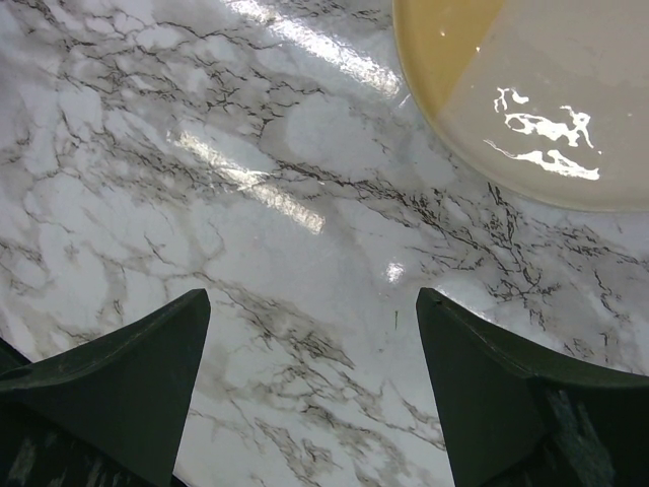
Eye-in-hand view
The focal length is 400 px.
**Question:** To get my fingers lined up with the plate seen at (530, 86), which way and how far do I move sideways?
**Answer:** 0.111 m to the right

**Question:** Going 0.2 m along the direction the fingers point: short of the plate seen at (530, 86) still? (yes/no)
**Answer:** no

